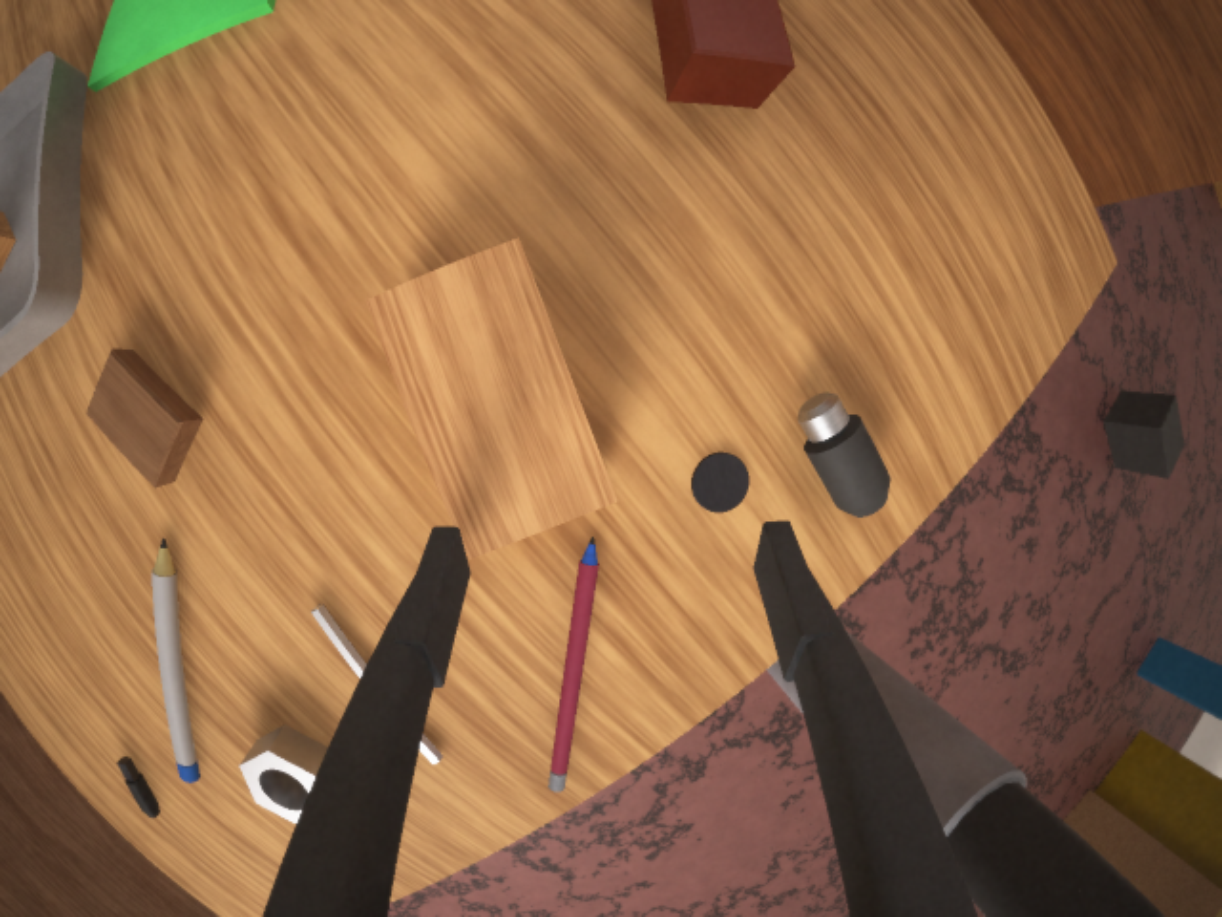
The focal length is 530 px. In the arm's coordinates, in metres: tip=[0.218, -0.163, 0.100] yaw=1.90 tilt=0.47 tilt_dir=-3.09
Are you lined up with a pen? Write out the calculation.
Pen: pixel (573, 665)
Going straight down, the gripper lands at: (590, 505)
Offset right in the image ≈ -0.008 m
Offset up in the image ≈ -0.060 m
Image right, in the arm's axes = (cos(yaw), sin(yaw)) = (cos(1.90), sin(1.90)) = (-0.323, 0.946)
Image up, in the arm's axes = (-sin(yaw), cos(yaw)) = (-0.946, -0.323)
Move = offset right × image right + offset up × image up = -0.008 × (-0.323, 0.946) + (-0.060) × (-0.946, -0.323) = (0.059, 0.012) m
Goal = tip + move = (0.218, -0.163) + (0.059, 0.012) = (0.277, -0.151) m
Length of the move = √(0.059² + 0.012²) = 0.060 m
Lined up (within 0.02 m)? 0.060 ≥ 0.02, so no
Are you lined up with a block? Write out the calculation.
Block: pixel (491, 398)
Going straight down, the gripper lands at: (590, 505)
Offset right in the image ≈ -0.030 m
Offset up in the image ≈ 0.039 m
Image right, in the arm's axes = (cos(yaw), sin(yaw)) = (cos(1.90), sin(1.90)) = (-0.323, 0.946)
Image up, in the arm's axes = (-sin(yaw), cos(yaw)) = (-0.946, -0.323)
Move = offset right × image right + offset up × image up = -0.030 × (-0.323, 0.946) + 0.039 × (-0.946, -0.323) = (-0.027, -0.041) m
Goal = tip + move = (0.218, -0.163) + (-0.027, -0.041) = (0.191, -0.204) m
Length of the move = √((-0.027)² + (-0.041)²) = 0.049 m
Lined up (within 0.02 m)? 0.049 ≥ 0.02, so no
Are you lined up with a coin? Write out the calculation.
Coin: pixel (720, 482)
Going straight down, the gripper lands at: (590, 505)
Offset right in the image ≈ 0.048 m
Offset up in the image ≈ 0.007 m
Image right, in the arm's axes = (cos(yaw), sin(yaw)) = (cos(1.90), sin(1.90)) = (-0.323, 0.946)
Image up, in the arm's axes = (-sin(yaw), cos(yaw)) = (-0.946, -0.323)
Move = offset right × image right + offset up × image up = 0.048 × (-0.323, 0.946) + 0.007 × (-0.946, -0.323) = (-0.022, 0.043) m
Goal = tip + move = (0.218, -0.163) + (-0.022, 0.043) = (0.196, -0.120) m
Length of the move = √((-0.022)² + 0.043²) = 0.048 m
Lined up (within 0.02 m)? 0.048 ≥ 0.02, so no
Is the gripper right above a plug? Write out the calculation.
Plug: pixel (844, 455)
Going straight down, the gripper lands at: (590, 505)
Offset right in the image ≈ 0.086 m
Offset up in the image ≈ 0.018 m
Image right, in the arm's axes = (cos(yaw), sin(yaw)) = (cos(1.90), sin(1.90)) = (-0.323, 0.946)
Image up, in the arm's axes = (-sin(yaw), cos(yaw)) = (-0.946, -0.323)
Move = offset right × image right + offset up × image up = 0.086 × (-0.323, 0.946) + 0.018 × (-0.946, -0.323) = (-0.045, 0.076) m
Goal = tip + move = (0.218, -0.163) + (-0.045, 0.076) = (0.173, -0.087) m
Length of the move = √((-0.045)² + 0.076²) = 0.088 m
Lined up (within 0.02 m)? 0.088 ≥ 0.02, so no
